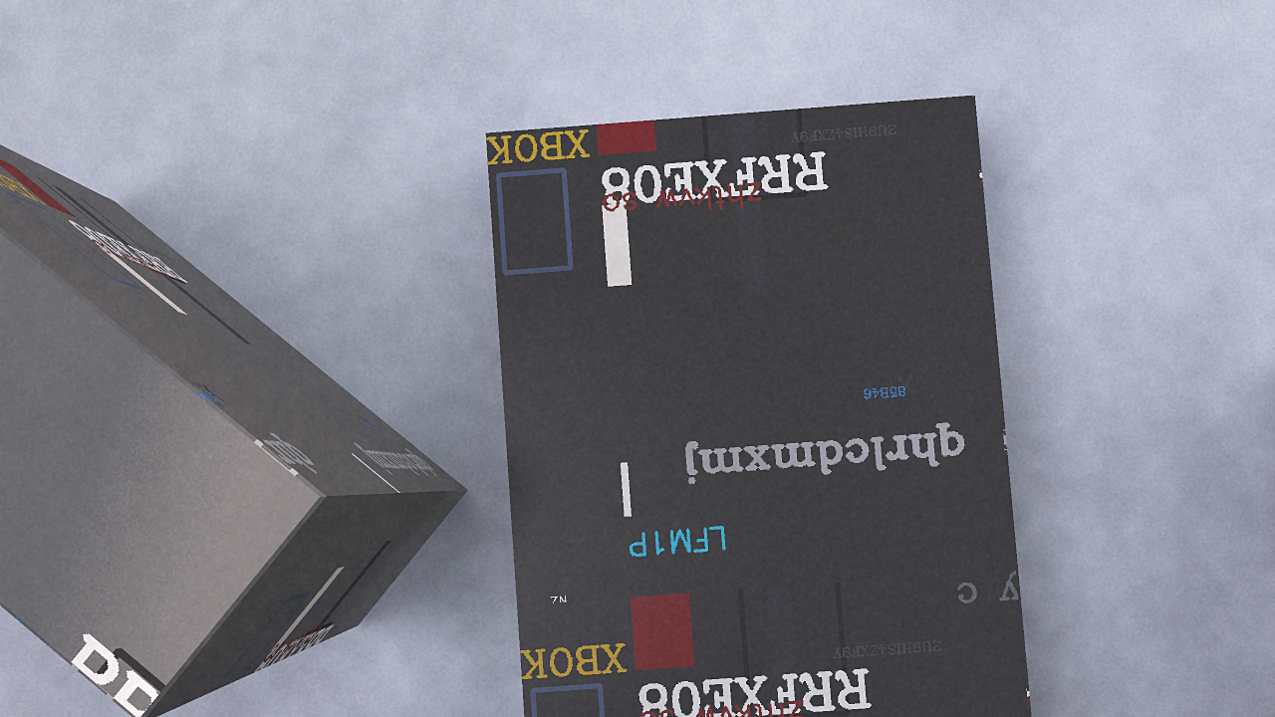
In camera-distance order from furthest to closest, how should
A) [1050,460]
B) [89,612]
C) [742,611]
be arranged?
[1050,460]
[742,611]
[89,612]

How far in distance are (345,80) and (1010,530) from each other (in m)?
0.268

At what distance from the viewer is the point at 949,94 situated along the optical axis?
21.17 inches

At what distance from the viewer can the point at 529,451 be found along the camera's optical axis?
499 mm

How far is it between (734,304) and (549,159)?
7.5cm

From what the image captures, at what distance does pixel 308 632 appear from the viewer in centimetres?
43.4

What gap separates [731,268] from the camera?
0.501m

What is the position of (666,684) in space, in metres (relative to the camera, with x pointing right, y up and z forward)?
(0.009, -0.101, 0.492)

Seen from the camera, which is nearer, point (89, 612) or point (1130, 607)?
point (89, 612)

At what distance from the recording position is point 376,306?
537mm

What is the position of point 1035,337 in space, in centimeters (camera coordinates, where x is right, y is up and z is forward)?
(13.3, 0.7, 53.1)

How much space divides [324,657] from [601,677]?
0.100 m

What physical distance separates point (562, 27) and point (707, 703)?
0.232 m

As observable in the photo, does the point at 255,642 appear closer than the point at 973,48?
Yes

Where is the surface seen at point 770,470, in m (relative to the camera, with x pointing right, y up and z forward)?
(0.042, -0.035, 0.496)

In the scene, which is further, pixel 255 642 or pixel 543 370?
pixel 543 370

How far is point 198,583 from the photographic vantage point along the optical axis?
0.315m

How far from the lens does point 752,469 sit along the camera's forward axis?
0.496m

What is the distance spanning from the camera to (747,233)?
0.502m

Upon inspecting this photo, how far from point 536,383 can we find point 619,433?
3.1 centimetres

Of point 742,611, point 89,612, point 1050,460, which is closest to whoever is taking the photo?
point 89,612

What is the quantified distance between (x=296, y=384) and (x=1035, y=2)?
0.281m

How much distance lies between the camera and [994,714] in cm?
48.9
